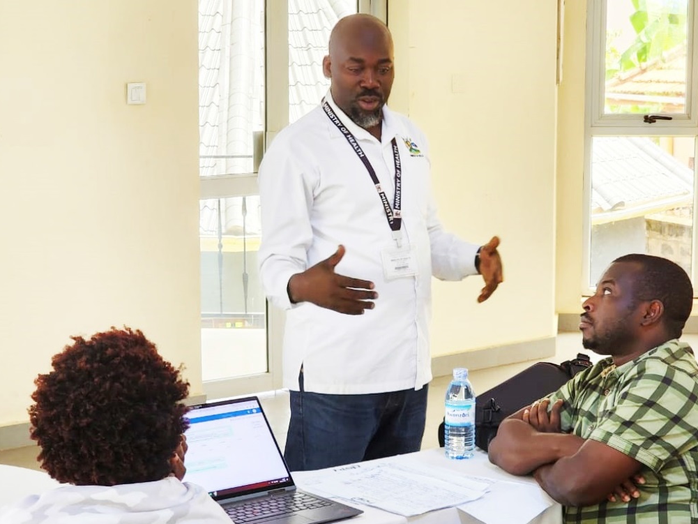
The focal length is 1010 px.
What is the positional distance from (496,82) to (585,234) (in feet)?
5.67

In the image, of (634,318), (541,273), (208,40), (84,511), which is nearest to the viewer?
(84,511)

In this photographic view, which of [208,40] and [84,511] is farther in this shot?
[208,40]

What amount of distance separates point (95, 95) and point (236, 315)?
153 cm

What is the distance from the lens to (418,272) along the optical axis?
2614 millimetres

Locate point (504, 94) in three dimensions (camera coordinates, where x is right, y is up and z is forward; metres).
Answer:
(0.96, 1.04, 6.25)

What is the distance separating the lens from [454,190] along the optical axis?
6.11 m

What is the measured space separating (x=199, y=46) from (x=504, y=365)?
9.07 ft

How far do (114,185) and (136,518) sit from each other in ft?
11.7

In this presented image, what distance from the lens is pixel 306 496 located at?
6.92 ft

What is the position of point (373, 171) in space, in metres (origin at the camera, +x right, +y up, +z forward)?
(0.06, 0.23, 2.58)

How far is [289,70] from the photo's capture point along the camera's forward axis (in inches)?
222

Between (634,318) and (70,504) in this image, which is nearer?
(70,504)

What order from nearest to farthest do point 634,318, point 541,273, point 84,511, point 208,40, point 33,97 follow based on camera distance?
point 84,511 < point 634,318 < point 33,97 < point 208,40 < point 541,273

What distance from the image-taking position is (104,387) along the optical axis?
55.1 inches

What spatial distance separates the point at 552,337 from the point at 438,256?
13.4ft

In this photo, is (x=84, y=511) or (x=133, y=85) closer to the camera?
(x=84, y=511)

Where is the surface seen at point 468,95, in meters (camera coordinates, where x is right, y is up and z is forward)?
(0.72, 1.00, 6.10)

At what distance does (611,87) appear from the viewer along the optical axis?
7.35 meters

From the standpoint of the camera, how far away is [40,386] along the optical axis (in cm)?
143

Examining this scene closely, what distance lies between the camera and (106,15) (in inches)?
184

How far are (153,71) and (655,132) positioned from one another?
13.3 feet

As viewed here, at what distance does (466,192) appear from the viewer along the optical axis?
617 centimetres
